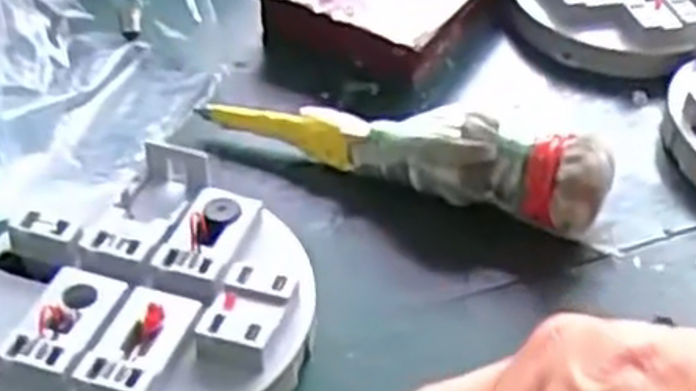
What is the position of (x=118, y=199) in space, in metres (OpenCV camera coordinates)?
(-0.075, 0.001, 0.342)

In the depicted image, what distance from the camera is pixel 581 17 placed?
0.43 m

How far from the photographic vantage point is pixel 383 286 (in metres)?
0.34

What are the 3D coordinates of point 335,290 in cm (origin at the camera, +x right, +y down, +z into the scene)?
(-0.4, 3.0, 33.2)

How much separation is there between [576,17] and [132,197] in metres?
0.21

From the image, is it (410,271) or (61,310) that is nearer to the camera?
(61,310)

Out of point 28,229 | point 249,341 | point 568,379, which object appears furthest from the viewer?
point 28,229

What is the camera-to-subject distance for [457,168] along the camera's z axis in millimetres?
349

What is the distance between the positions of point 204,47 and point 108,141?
74 mm

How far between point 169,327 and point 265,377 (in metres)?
0.03

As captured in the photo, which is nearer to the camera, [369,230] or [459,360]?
[459,360]

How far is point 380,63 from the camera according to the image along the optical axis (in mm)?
424

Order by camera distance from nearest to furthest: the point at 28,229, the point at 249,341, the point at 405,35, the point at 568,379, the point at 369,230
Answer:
the point at 568,379 → the point at 249,341 → the point at 28,229 → the point at 369,230 → the point at 405,35

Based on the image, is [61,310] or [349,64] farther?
[349,64]

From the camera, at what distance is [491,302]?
336 millimetres

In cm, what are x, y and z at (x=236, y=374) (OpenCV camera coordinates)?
(-3.1, 5.0, 29.2)

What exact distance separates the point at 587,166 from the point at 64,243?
0.17 metres

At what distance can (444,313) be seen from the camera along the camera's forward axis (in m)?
0.33

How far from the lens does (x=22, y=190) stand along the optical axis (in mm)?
346

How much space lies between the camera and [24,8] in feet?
1.41

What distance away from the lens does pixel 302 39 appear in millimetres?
426

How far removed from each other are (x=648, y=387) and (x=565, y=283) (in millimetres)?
147

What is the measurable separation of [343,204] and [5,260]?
11.4cm
